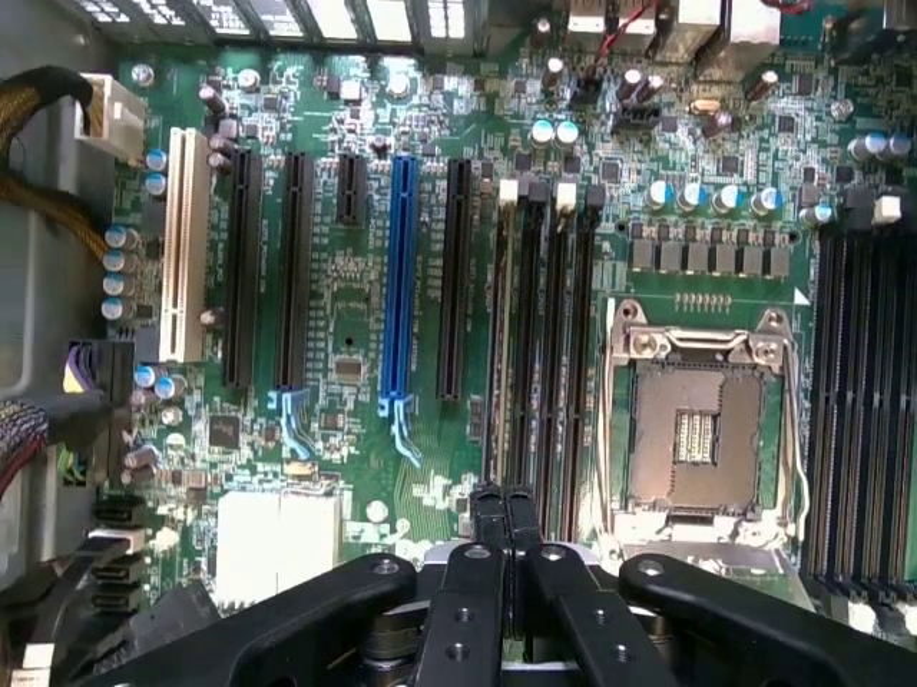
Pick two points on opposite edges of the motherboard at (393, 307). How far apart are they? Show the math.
Actual size ≈ 27.2 cm
Edge pixels: (103, 310), (821, 305)
Size in pixels = √((821 − 103)² + (310 − 305)²) = 718 px
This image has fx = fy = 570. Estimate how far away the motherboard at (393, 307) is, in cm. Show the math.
Depth = focal length × actual size ÷ size in pixels = 570 × 27.2 ÷ 718 = 21.6 cm
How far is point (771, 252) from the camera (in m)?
0.209
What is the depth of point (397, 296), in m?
0.211
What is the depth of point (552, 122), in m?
0.215
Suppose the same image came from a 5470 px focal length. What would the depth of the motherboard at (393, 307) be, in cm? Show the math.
Depth = focal length × actual size ÷ size in pixels = 5470 × 27.2 ÷ 718 = 207.2 cm
